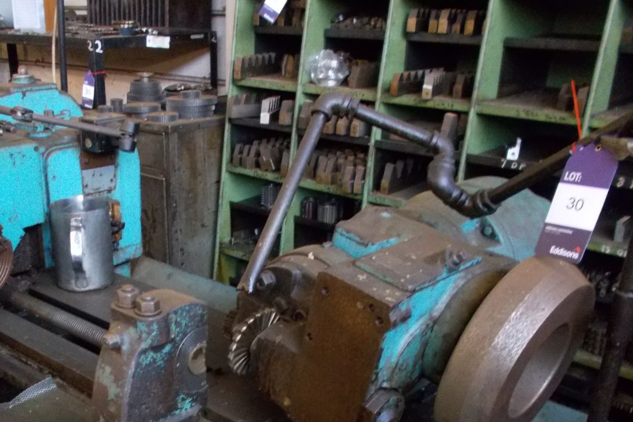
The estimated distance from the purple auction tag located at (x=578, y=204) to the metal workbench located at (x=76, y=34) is 2.11 metres.
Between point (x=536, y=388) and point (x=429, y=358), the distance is 0.16 metres.
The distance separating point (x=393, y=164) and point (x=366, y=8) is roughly 0.55 metres.
